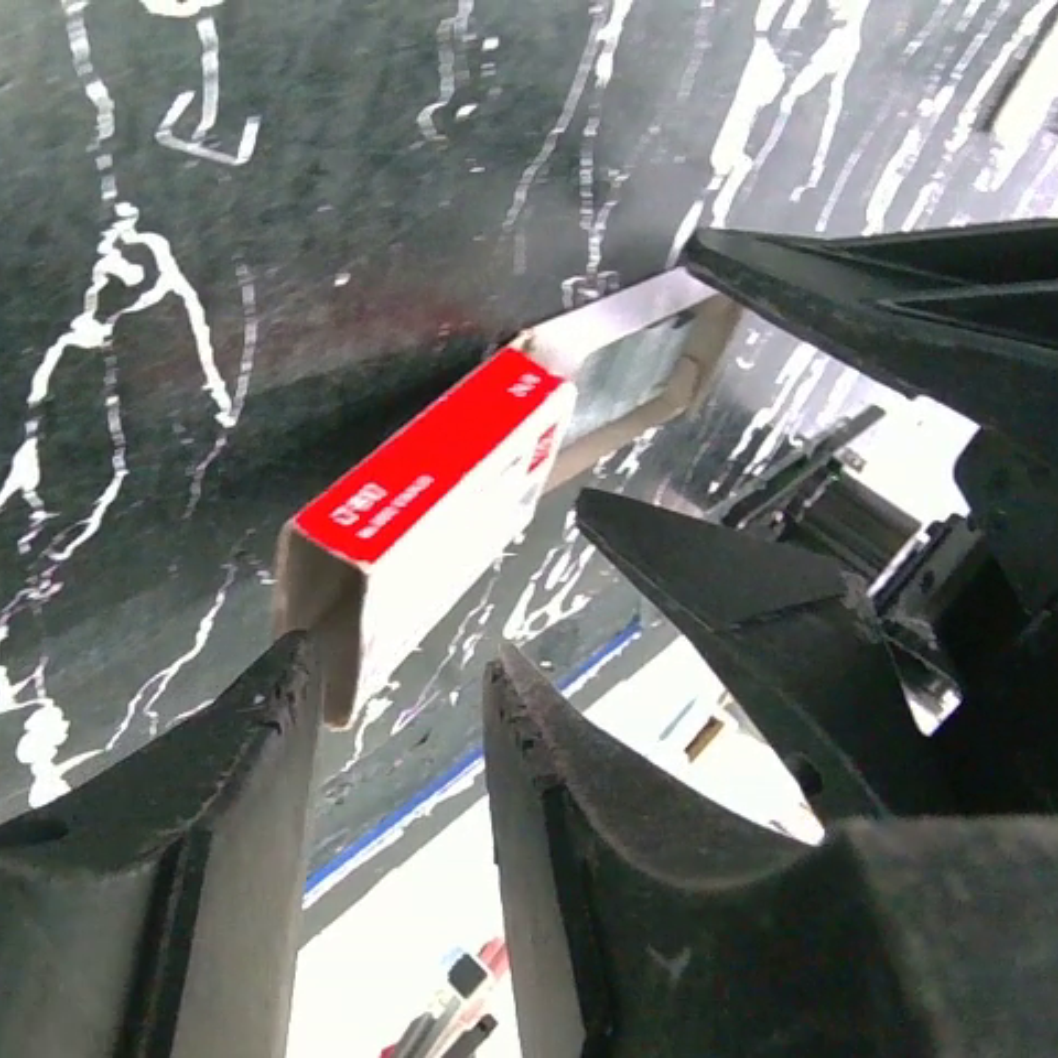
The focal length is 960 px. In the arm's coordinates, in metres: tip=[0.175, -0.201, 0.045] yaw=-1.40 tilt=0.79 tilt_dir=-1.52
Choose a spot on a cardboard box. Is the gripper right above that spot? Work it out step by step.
Cardboard box: pixel (400, 534)
Where the gripper would land: (372, 629)
Error right in the image ≈ 0.008 m
Error up in the image ≈ 0.016 m
Image right, in the arm's axes = (cos(yaw), sin(yaw)) = (cos(-1.40), sin(-1.40)) = (0.170, -0.985)
Image up, in the arm's axes = (-sin(yaw), cos(yaw)) = (0.985, 0.170)
Move = error right * image right + error up * image up = 0.008 * (0.170, -0.985) + 0.016 * (0.985, 0.170) = (0.017, -0.005) m
Target = tip + move = (0.175, -0.201) + (0.017, -0.005) = (0.192, -0.206) m
Length of the move = sqrt(0.017^2 + (-0.005)^2) = 0.018 m
Lined up (within 0.02 m)? 0.018 < 0.02, so yes
